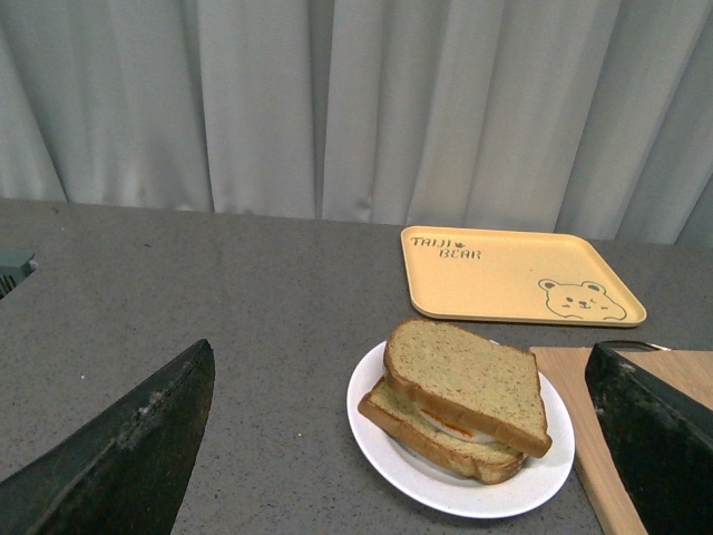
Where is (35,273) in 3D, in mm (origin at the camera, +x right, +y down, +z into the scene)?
(-426, -1, 585)

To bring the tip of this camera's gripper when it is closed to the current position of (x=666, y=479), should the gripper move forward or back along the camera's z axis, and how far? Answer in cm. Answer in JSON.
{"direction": "back", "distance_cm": 2.6}

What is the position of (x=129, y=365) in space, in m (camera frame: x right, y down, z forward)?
(-0.233, 0.094, 0.455)

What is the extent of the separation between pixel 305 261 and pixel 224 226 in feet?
0.554

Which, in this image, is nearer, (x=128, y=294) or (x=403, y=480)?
(x=403, y=480)

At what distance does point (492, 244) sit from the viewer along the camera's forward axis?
72.0cm

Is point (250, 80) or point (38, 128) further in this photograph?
point (38, 128)

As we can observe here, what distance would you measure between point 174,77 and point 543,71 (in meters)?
0.524

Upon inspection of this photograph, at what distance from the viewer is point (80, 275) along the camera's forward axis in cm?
58.5

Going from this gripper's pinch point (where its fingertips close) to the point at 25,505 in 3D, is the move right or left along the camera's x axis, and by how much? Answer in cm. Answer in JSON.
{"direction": "left", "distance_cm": 5.1}

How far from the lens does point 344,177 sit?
28.03 inches

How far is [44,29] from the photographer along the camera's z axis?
61.6 cm

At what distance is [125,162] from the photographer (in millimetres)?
728

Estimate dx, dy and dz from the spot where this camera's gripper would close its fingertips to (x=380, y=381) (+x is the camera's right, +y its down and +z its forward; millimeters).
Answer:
(13, 75, 295)

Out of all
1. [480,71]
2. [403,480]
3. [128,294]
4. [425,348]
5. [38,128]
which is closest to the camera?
[403,480]

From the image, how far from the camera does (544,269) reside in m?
0.666

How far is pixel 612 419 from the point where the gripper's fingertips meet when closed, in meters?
0.045

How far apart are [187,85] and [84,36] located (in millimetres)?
148

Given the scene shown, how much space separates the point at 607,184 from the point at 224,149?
2.018 ft

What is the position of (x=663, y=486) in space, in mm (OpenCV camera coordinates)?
(54, 37, 77)

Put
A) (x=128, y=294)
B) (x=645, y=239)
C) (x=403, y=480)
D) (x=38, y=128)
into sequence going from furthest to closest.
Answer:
(x=645, y=239) > (x=38, y=128) > (x=128, y=294) > (x=403, y=480)

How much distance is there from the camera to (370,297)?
58.2 centimetres

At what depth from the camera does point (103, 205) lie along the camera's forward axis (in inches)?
29.95

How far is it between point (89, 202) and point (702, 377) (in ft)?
3.012

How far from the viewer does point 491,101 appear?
64.1cm

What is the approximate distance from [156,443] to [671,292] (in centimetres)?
74.9

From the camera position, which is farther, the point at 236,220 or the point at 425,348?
the point at 236,220
